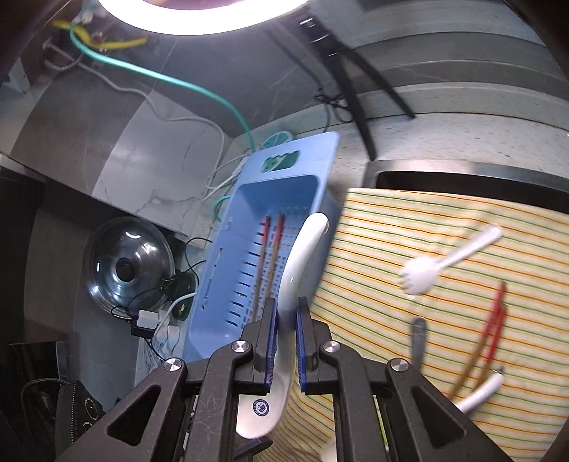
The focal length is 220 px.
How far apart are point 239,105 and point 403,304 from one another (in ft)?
1.532

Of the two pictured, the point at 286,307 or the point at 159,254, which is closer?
the point at 286,307

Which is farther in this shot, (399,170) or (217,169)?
(217,169)

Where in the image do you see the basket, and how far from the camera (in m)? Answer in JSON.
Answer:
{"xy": [320, 167], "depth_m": 0.223}

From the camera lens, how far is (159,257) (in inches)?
22.76

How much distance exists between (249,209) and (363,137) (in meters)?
0.211

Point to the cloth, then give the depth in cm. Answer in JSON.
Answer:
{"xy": [462, 231], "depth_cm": 14.6}

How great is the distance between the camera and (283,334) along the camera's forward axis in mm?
115

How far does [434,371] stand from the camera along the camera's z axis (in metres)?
0.129

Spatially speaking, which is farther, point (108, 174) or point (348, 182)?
point (108, 174)

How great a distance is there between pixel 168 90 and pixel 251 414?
0.601 metres

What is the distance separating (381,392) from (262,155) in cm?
33.1

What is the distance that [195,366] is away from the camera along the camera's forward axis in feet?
0.230

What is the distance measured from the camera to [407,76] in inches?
7.73

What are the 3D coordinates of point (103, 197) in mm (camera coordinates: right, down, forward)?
(-397, -108, 346)

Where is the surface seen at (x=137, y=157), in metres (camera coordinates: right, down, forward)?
(-0.336, -0.204, 0.385)

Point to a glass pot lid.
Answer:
(128, 270)

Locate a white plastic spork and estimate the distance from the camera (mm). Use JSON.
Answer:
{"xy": [420, 270], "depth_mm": 165}

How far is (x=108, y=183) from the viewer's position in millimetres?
348

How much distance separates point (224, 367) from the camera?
6.6cm

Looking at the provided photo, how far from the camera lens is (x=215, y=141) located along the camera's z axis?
1.673 feet

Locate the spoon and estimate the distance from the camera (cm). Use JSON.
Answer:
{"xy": [299, 256], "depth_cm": 10.7}
